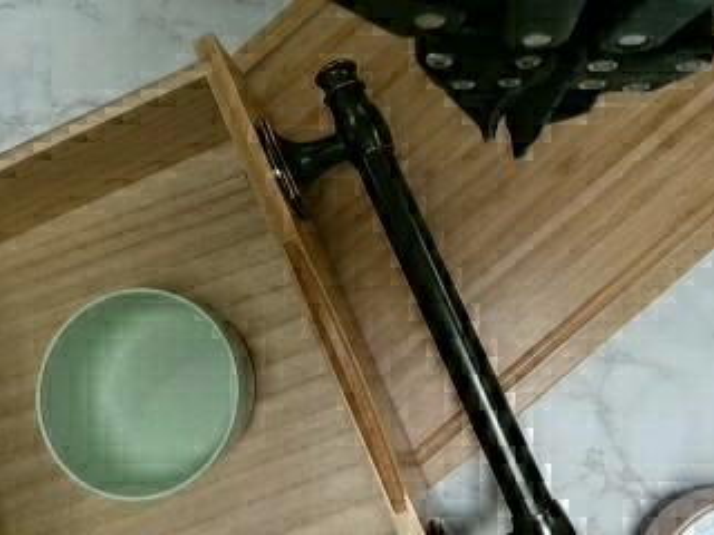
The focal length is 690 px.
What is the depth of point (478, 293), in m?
0.42
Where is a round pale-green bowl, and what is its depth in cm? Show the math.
Pixel: (146, 393)
Opposite edges: (63, 468), (216, 315)
Size in the image = sqrt((216 - 63)**2 + (468 - 315)**2) = 216 px
Real size ~ 11.8 cm
Depth = focal length * real size / size in the image = 690 * 11.8 / 216 = 37.7 cm
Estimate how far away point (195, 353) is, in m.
0.41
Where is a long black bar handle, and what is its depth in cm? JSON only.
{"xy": [427, 277], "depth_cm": 35.4}
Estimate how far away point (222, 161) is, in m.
0.42
